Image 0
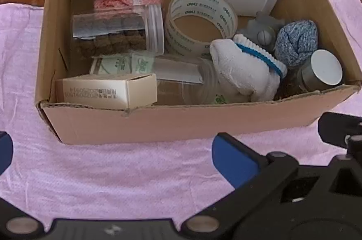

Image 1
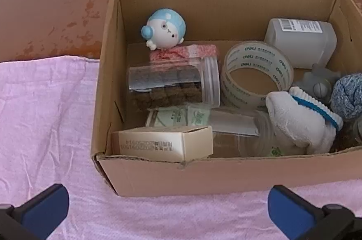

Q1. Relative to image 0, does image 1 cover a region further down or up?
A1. up

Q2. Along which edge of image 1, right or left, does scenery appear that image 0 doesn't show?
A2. left

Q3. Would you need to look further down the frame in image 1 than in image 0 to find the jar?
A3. yes

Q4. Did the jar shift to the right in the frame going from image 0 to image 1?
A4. yes

